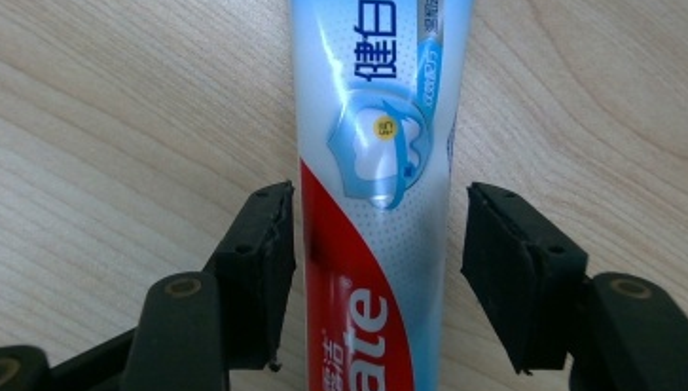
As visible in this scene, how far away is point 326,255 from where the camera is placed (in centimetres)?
9.0

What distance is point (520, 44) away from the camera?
0.125m

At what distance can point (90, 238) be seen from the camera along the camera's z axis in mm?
127

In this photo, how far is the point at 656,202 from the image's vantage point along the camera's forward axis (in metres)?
0.138

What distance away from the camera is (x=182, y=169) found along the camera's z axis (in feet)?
0.411

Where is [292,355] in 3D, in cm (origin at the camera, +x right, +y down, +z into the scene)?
(-1.7, 5.4, 13.9)

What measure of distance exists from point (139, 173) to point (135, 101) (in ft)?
0.070

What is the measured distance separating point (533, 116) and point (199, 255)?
0.114 meters

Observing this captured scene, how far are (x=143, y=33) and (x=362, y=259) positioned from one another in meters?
0.090

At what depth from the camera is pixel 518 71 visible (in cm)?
12.7

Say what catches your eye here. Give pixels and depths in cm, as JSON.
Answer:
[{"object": "tube", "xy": [372, 103], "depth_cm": 10.0}]

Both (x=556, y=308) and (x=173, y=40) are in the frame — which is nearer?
(x=556, y=308)

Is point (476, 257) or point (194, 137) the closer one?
point (476, 257)

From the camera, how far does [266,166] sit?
0.127 m

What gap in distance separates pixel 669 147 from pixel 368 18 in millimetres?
111

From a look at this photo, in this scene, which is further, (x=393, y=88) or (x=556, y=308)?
(x=393, y=88)

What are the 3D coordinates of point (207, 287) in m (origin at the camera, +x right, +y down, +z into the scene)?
(-0.022, 0.015, 0.067)

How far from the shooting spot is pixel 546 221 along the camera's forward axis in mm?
80
